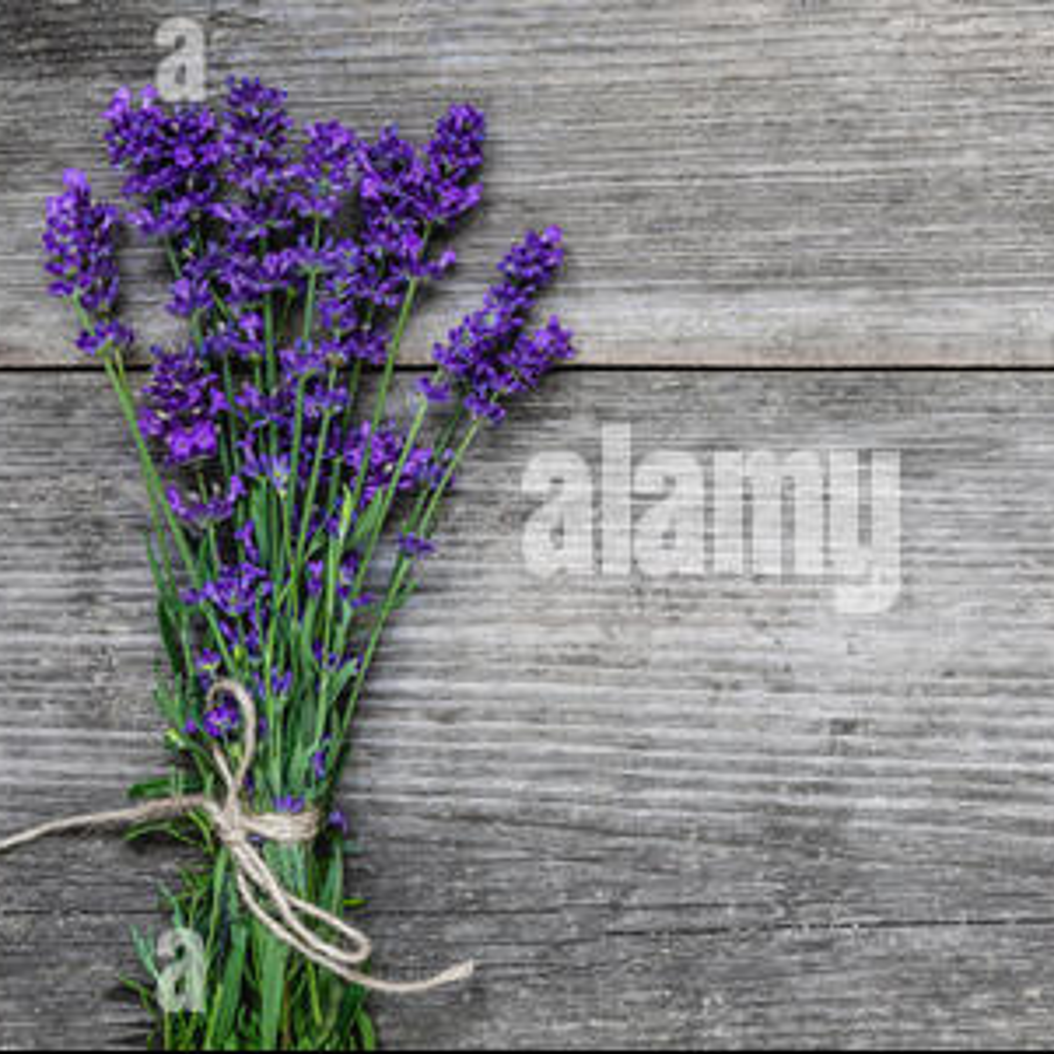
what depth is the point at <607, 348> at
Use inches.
18.1
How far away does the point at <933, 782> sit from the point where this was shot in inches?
17.7
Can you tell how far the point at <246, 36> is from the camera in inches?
18.5
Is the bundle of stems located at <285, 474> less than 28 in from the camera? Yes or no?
Yes
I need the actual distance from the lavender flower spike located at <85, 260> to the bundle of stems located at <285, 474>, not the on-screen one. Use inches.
3.2
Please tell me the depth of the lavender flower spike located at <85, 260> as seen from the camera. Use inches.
17.5
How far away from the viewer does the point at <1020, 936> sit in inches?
17.5
